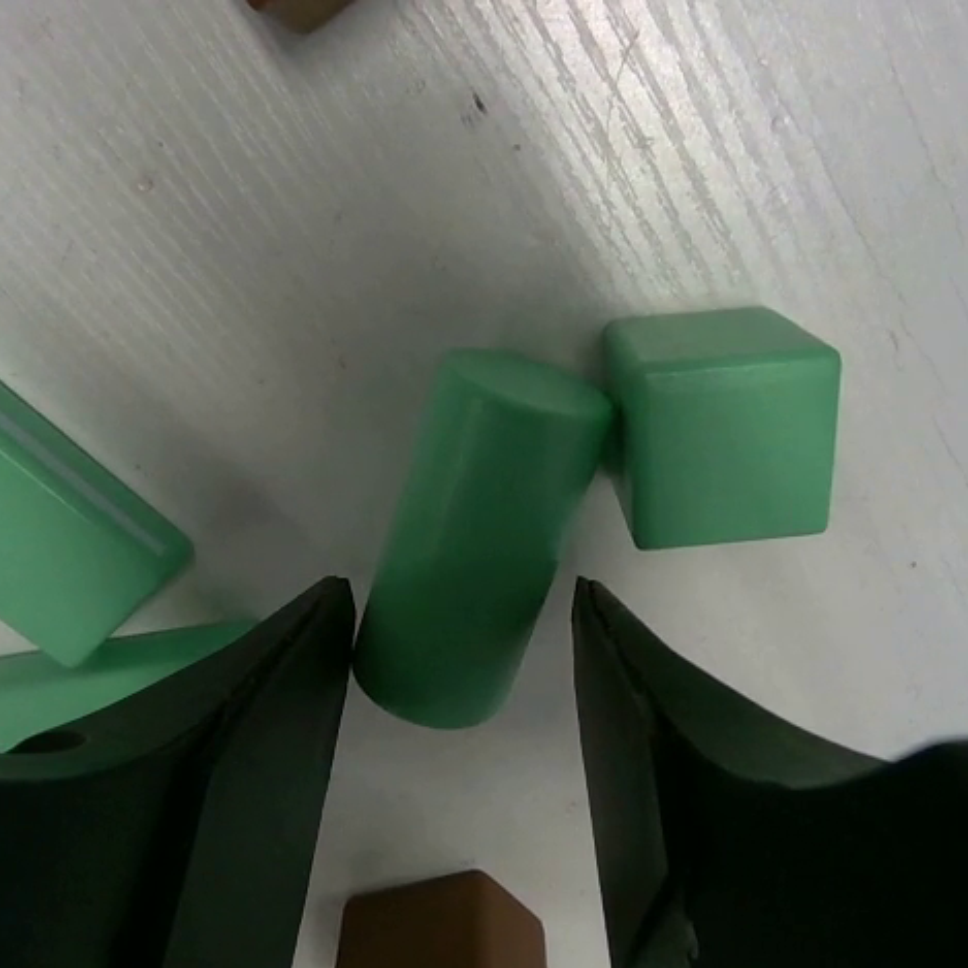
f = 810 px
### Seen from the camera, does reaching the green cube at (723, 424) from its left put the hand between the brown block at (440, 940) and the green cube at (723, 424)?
yes

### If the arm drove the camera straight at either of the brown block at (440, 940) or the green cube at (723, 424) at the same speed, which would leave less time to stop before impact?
the green cube

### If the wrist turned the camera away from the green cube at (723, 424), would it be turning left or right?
left

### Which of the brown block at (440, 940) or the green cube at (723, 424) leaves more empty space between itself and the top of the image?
the brown block

